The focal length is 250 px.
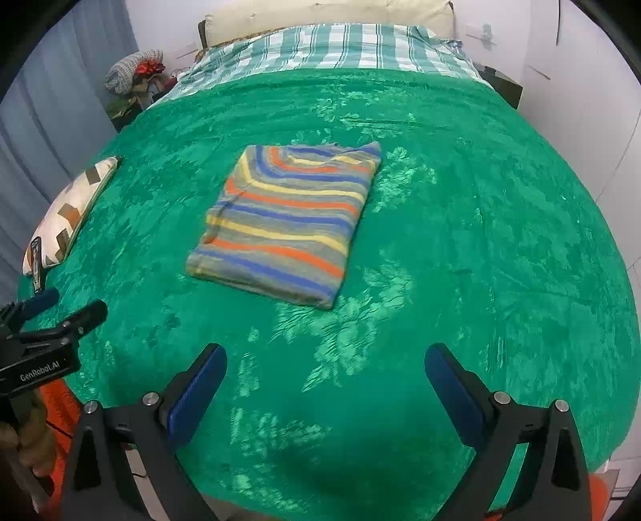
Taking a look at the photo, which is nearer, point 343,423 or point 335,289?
point 343,423

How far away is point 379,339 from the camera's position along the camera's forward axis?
216 millimetres

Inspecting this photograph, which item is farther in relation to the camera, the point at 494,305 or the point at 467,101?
the point at 467,101

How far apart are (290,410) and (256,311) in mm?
103

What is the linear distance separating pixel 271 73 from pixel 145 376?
1.101 m

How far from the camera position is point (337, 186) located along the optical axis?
0.307 metres

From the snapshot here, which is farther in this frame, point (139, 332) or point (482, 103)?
point (482, 103)

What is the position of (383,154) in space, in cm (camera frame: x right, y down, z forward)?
(9.4, -19.1, 35.4)

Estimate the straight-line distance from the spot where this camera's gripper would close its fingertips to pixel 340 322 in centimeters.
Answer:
9.9

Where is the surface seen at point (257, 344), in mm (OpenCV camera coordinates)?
(-63, 65, 221)

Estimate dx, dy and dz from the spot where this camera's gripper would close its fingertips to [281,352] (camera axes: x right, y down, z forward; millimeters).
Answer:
(-40, 35, 87)

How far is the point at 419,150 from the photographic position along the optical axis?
353 mm

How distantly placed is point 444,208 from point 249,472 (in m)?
0.366

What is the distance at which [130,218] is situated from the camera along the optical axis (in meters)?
0.340

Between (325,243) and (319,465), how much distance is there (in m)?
0.216

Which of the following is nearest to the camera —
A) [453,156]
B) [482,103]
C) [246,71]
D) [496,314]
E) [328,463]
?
[328,463]

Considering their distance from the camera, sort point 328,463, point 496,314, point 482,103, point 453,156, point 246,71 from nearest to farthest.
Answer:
point 328,463 < point 496,314 < point 453,156 < point 482,103 < point 246,71

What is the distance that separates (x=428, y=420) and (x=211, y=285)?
25.8 cm

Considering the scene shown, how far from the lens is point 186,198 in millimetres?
340

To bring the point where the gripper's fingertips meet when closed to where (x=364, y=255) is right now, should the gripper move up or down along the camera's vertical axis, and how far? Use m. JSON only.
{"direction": "up", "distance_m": 0.056}

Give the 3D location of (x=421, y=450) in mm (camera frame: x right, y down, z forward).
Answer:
(82, 149, 159)

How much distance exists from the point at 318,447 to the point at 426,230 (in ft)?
0.835

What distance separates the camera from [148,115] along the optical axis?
0.780 meters

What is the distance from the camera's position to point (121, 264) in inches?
11.15

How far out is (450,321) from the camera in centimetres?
21.6

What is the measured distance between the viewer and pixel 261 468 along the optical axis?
0.160 m

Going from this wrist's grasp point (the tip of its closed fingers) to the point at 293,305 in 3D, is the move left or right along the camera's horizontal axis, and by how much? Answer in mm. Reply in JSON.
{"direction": "left", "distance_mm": 32}
